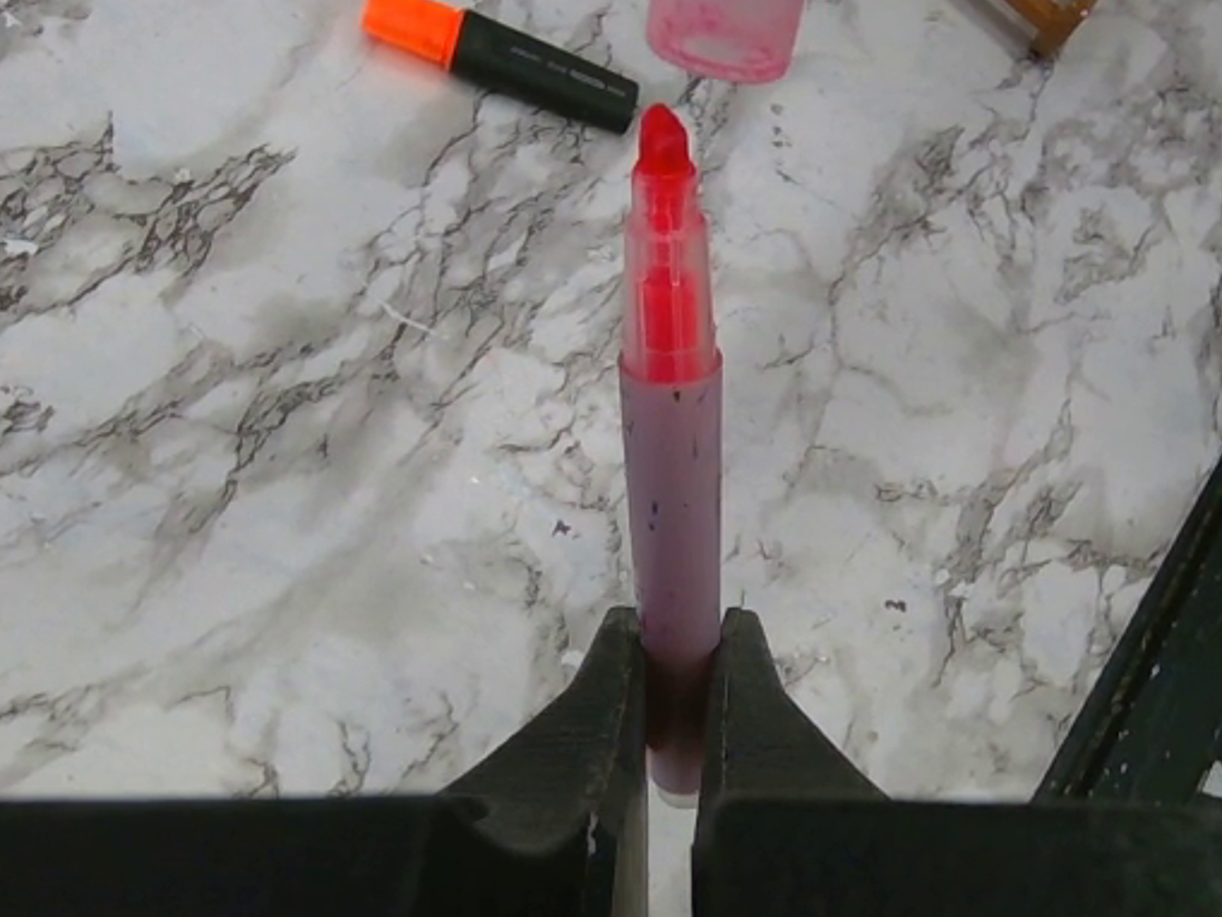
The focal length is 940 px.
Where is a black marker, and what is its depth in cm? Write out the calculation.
Location: (524, 66)
Endpoints: (486, 90), (513, 29)
Size in the image = sqrt((513 - 486)^2 + (90 - 29)^2) = 67 px
Real size: about 2.6 cm
Distance from the camera = focal length * real size / size in the image = 940 * 2.6 / 67 = 36.5 cm
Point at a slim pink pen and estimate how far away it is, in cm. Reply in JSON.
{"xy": [673, 454], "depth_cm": 10.6}
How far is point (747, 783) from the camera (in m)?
0.08
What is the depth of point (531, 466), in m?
0.34
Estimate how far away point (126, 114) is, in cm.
32.6
